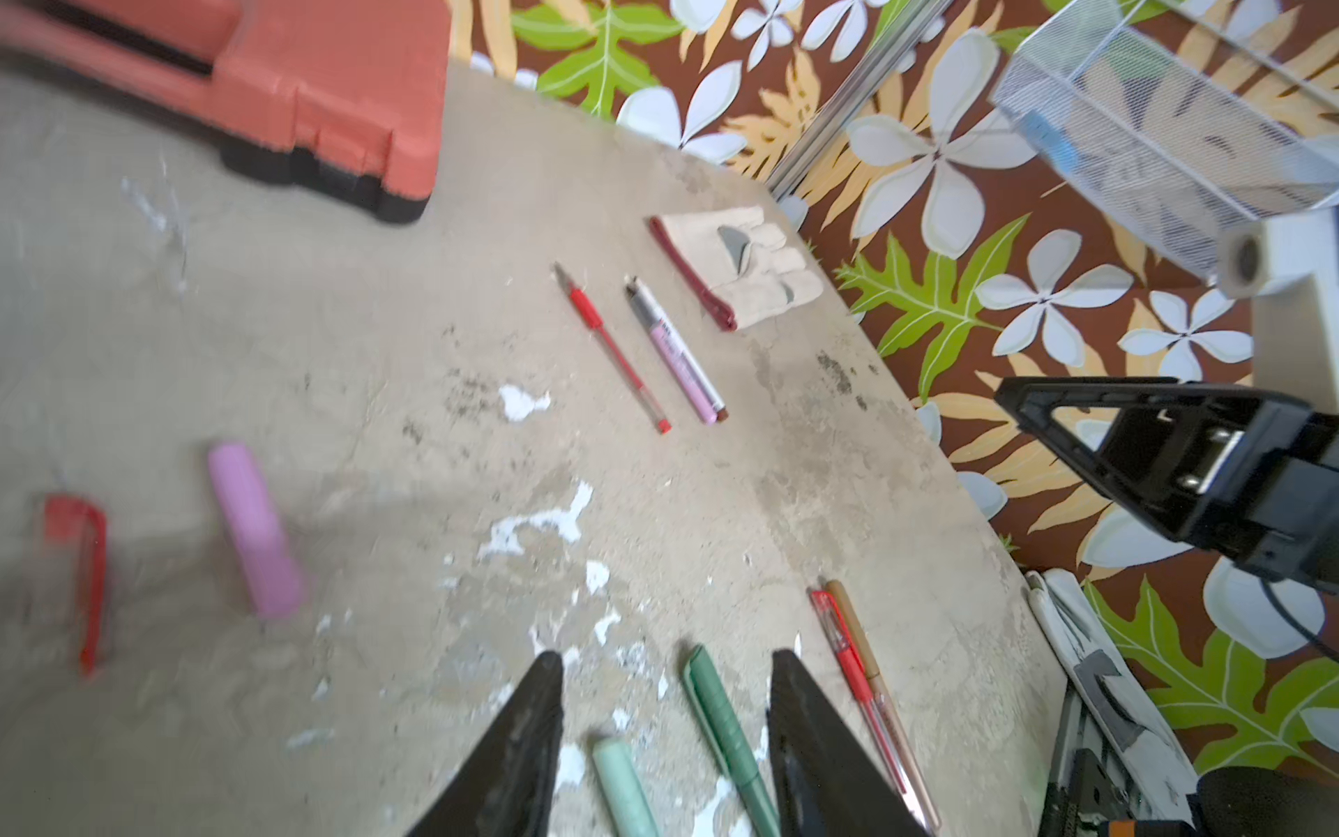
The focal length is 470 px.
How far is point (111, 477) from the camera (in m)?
0.15
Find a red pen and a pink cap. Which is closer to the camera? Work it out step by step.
Red pen: pixel (579, 298), depth ≈ 32.5 cm
Pink cap: pixel (272, 570), depth ≈ 15.4 cm
Comparison: 15.4 < 32.5
Closer: pink cap
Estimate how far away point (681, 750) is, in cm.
21.8
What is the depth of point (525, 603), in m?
0.21
